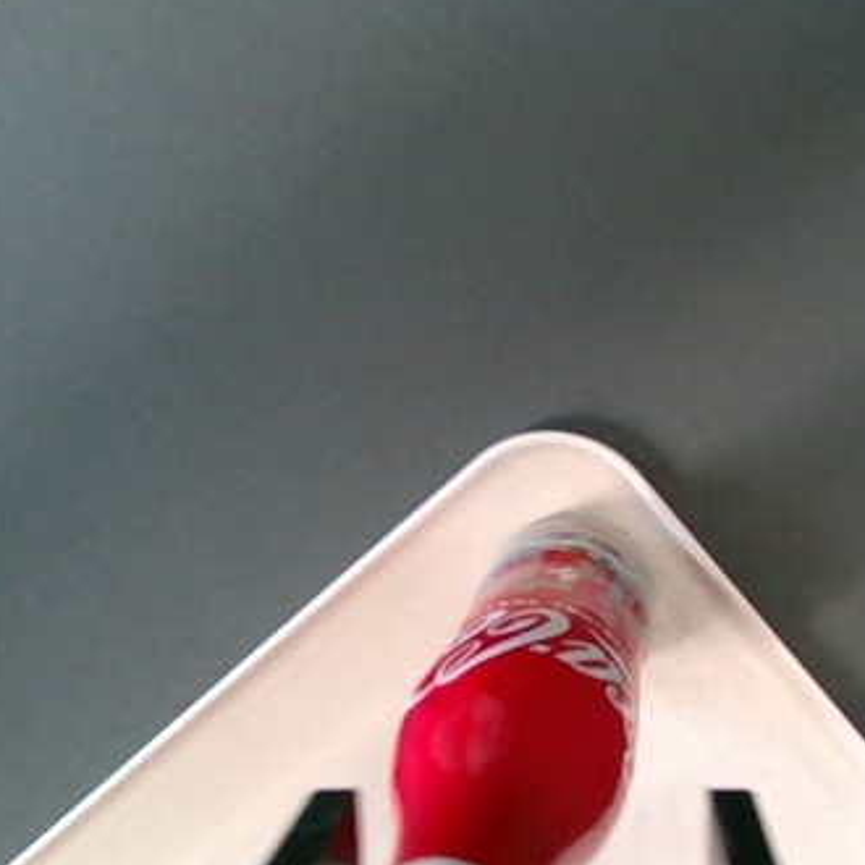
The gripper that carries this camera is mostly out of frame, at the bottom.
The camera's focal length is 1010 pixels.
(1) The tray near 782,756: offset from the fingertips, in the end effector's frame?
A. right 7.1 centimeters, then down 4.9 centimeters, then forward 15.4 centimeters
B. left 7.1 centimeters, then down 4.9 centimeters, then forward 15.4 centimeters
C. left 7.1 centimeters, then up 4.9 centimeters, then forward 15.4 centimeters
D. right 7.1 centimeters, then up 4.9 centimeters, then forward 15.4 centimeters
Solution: A
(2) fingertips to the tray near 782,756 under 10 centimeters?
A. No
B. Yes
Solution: A
